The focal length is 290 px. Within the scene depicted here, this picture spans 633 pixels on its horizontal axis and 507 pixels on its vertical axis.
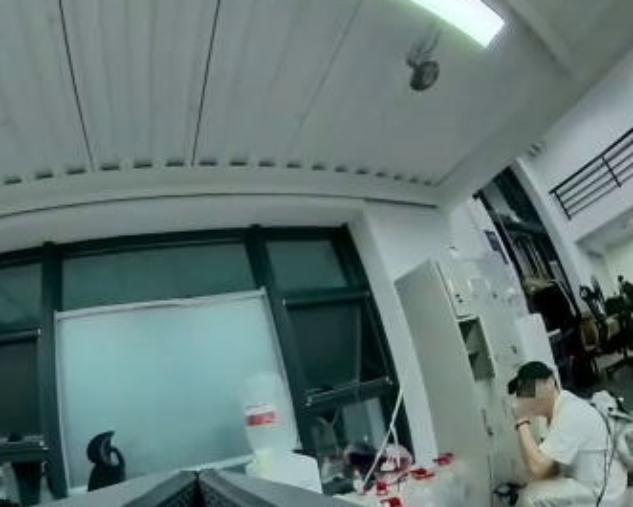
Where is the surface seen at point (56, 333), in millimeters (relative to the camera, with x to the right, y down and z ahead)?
(-1640, 448, 1294)

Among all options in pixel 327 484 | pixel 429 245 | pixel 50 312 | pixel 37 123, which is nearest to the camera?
pixel 37 123

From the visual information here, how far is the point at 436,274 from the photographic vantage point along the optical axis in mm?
2095

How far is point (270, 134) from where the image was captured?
2.045 m

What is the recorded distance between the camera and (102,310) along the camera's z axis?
1536 millimetres

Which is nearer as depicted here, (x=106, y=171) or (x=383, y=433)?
(x=106, y=171)

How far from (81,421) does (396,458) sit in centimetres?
215.2

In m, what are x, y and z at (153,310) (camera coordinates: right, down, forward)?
(-1.091, 0.363, 1.724)

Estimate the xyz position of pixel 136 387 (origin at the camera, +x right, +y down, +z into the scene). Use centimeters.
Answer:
(-109.3, 82.2, 142.1)

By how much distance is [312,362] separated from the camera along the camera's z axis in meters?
2.249

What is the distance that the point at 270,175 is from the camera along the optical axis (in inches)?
90.56

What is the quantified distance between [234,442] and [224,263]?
1390 mm

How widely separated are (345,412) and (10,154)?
321.4cm

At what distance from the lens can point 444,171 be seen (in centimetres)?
316.1

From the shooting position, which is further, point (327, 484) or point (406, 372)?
point (406, 372)

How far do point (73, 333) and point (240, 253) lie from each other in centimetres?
145.6

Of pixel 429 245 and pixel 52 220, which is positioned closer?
pixel 52 220

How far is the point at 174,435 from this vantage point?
1.401 metres

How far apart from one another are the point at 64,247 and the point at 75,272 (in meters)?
0.212

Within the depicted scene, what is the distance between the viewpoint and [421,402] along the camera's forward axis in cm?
207.1

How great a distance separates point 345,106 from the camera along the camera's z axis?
205.3cm

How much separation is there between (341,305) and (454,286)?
0.884 m

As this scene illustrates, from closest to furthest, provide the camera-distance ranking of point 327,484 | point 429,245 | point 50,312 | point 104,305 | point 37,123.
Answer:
point 37,123 < point 50,312 < point 104,305 < point 327,484 < point 429,245
